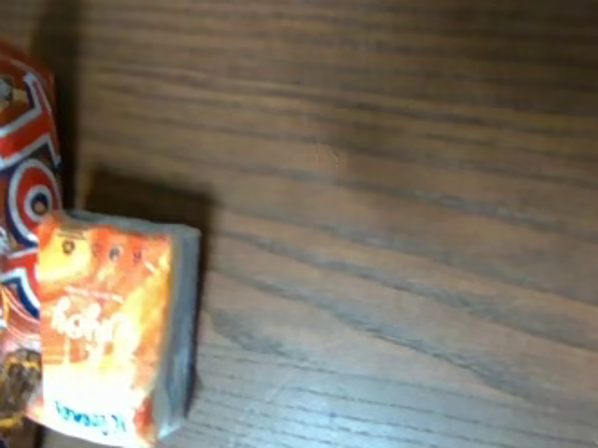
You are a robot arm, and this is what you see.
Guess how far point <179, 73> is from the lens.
0.212 meters
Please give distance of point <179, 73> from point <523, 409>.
0.162 meters
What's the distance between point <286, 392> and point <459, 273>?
0.072 meters
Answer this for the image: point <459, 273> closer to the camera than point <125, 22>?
yep
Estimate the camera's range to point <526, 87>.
0.181 meters
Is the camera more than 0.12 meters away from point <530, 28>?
yep
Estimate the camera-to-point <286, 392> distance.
0.203 meters
